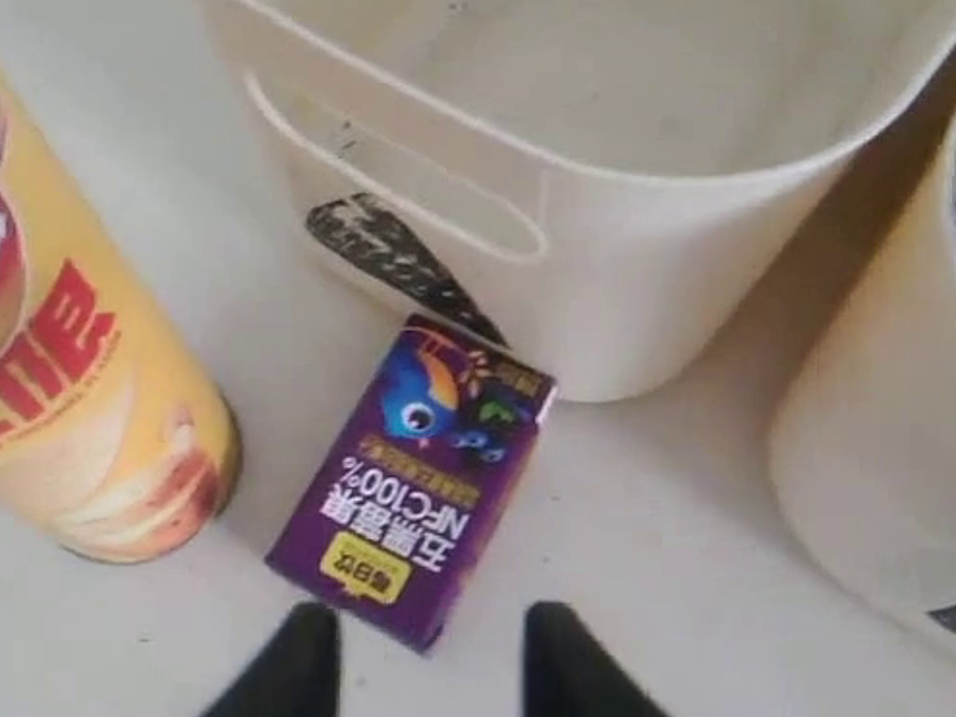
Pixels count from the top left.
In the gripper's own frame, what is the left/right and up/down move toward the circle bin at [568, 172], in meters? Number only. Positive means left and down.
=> -0.023, -0.053
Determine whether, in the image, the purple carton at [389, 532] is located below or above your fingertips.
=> above
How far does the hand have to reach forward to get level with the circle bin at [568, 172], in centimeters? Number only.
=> 6.8
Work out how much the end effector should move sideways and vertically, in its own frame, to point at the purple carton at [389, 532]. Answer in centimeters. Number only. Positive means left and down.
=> +1.3, +4.9
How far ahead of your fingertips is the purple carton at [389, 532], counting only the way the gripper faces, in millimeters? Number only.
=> 130
